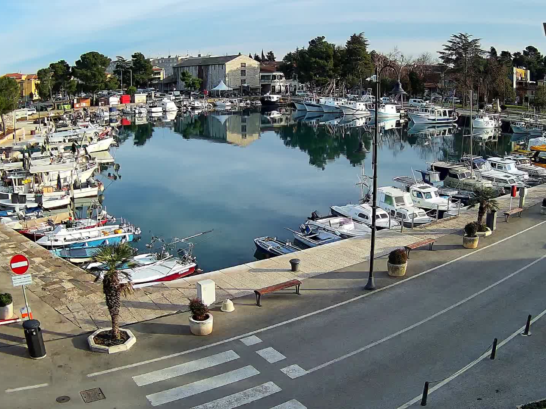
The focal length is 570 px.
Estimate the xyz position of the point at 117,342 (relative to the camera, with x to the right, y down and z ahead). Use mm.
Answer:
(-4039, 3588, 14863)

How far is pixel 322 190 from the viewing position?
49.4 metres

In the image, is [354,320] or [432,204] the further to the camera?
[432,204]

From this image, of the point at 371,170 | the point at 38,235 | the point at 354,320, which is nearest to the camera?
the point at 354,320

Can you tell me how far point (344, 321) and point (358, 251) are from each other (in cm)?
721

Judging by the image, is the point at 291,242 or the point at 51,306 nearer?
the point at 51,306

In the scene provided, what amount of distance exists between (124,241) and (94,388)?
17.3 meters

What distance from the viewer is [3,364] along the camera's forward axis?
551 inches

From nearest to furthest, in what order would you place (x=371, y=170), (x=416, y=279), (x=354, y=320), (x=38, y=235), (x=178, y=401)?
(x=178, y=401), (x=354, y=320), (x=416, y=279), (x=38, y=235), (x=371, y=170)

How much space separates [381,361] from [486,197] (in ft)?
46.4

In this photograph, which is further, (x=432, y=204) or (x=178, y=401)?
(x=432, y=204)

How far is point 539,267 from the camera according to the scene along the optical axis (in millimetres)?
21193

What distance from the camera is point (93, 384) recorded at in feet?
42.8

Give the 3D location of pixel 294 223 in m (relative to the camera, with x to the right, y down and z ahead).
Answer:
(1.42, 1.27, 37.55)

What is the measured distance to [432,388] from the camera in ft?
42.2

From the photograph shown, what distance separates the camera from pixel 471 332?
15738mm

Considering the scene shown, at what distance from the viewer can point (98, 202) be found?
40905mm

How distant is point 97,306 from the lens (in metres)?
17.7

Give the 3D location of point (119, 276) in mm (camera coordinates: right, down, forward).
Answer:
(-4878, 2299, 18170)

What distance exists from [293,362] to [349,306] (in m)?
4.09

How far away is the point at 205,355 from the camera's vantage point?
566 inches

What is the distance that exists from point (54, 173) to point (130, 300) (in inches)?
1012

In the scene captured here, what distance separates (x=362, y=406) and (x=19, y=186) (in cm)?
3367
